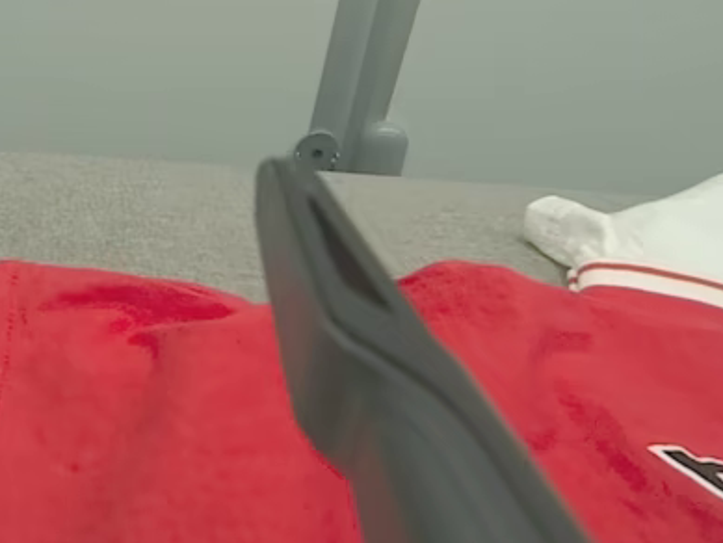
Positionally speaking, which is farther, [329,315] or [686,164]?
[686,164]

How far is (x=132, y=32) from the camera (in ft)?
2.195

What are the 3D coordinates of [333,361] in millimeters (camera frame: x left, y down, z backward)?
(3, 8, -87)

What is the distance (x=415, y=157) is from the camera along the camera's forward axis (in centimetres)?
82.4

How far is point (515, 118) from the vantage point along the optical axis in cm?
82.3

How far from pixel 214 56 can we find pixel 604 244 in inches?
15.46

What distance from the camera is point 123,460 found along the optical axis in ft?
0.797

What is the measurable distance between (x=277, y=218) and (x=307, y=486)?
6.01 inches

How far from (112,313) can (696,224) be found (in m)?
0.242

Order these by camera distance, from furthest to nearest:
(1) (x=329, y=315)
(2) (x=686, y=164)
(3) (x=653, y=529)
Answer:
(2) (x=686, y=164), (3) (x=653, y=529), (1) (x=329, y=315)

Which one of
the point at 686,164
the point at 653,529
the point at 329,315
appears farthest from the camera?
the point at 686,164

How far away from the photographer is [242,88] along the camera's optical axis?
2.377 feet

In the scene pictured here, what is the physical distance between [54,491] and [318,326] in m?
0.172

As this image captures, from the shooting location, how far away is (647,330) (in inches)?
13.52

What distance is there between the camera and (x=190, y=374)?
0.259 meters

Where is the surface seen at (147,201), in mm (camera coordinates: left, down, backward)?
(86, -28, -379)

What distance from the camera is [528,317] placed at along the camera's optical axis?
0.318 meters

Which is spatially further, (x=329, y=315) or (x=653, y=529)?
(x=653, y=529)

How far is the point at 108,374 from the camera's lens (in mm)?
264

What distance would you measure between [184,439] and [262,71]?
0.518 metres

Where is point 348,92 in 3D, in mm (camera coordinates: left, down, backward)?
(8, -143, -759)

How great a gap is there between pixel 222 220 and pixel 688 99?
58.3cm
